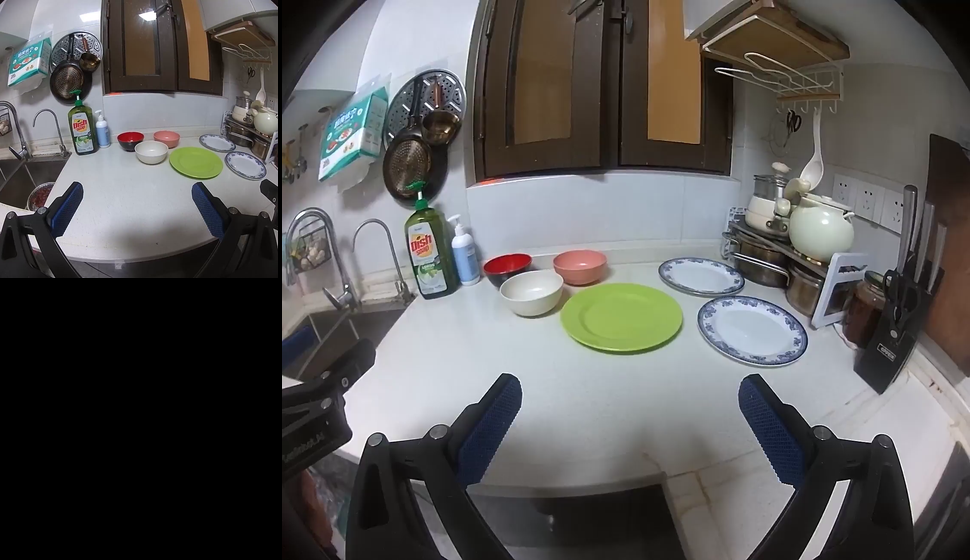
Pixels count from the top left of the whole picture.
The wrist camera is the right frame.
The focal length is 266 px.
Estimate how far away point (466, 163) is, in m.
0.518
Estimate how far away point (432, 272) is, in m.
0.504
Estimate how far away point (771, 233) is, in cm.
56.2
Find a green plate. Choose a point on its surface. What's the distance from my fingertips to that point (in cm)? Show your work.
Where the fingertips would meet: at (631, 368), depth ≈ 12.9 cm
Green plate: at (621, 318), depth ≈ 47.8 cm
Ahead = object depth − fingertip depth = 47.8 − 12.9 = 34.9 cm
Right of the fingertips ≈ -1.6 cm
Down from the fingertips ≈ 0.4 cm
Total distance = √(ahead² + right² + down²) = √(34.9² + (-1.6)² + 0.4²) = 34.9 cm
